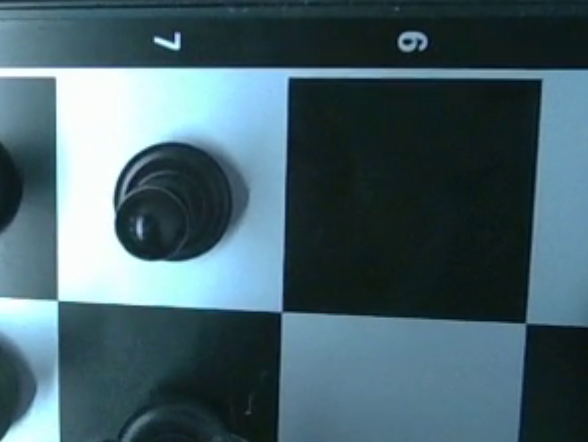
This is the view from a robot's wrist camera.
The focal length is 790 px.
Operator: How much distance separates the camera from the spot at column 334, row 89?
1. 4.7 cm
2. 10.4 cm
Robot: 2
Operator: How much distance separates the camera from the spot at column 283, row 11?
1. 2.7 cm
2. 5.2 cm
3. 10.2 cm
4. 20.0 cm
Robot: 3
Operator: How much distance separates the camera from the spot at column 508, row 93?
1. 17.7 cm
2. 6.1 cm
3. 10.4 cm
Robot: 3
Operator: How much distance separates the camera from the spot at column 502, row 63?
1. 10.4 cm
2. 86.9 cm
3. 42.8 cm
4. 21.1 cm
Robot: 1
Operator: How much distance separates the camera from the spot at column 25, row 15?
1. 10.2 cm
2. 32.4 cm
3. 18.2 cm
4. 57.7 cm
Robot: 1
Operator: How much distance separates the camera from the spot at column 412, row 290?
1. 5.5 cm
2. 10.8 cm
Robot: 2
